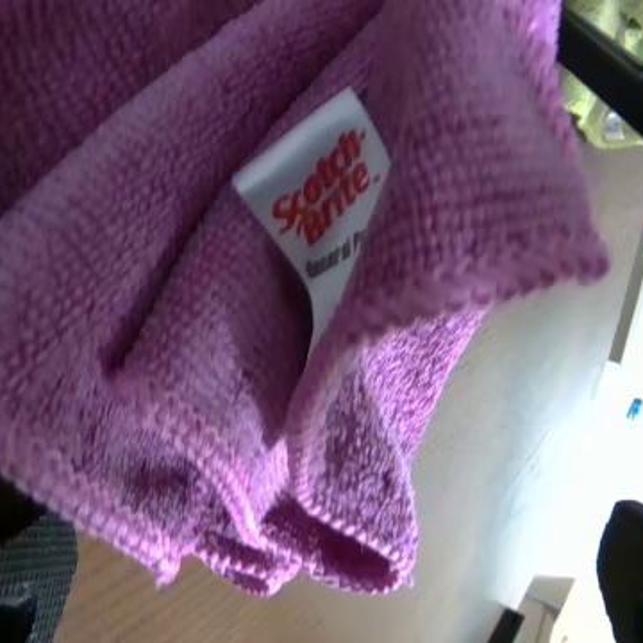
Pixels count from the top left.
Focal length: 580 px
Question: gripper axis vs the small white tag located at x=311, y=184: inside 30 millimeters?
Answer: No

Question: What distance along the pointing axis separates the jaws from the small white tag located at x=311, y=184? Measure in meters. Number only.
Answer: 0.014

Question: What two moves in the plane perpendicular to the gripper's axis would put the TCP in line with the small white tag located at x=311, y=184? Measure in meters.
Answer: left: 0.002 / up: 0.053

